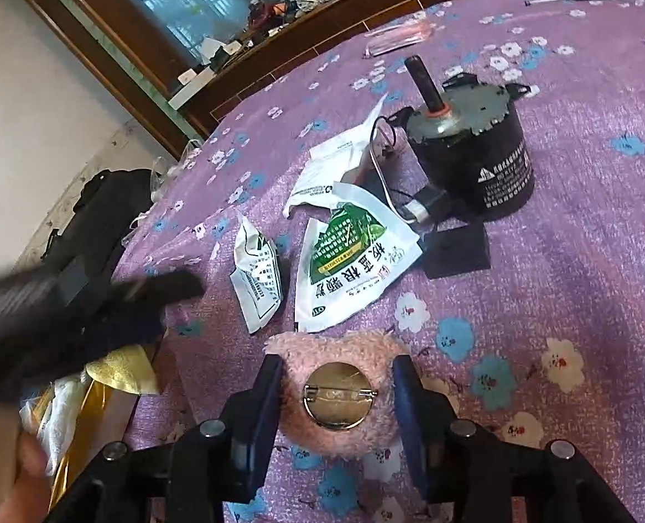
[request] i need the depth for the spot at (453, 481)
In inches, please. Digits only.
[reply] 2.4
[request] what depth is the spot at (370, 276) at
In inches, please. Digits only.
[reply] 6.7
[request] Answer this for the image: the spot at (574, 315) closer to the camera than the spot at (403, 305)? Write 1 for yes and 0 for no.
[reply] 1
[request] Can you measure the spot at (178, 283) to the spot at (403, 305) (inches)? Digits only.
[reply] 4.1
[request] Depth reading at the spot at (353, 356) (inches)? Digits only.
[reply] 4.6
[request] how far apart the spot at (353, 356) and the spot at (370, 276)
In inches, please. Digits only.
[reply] 2.4
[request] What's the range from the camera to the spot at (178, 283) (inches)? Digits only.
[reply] 5.4
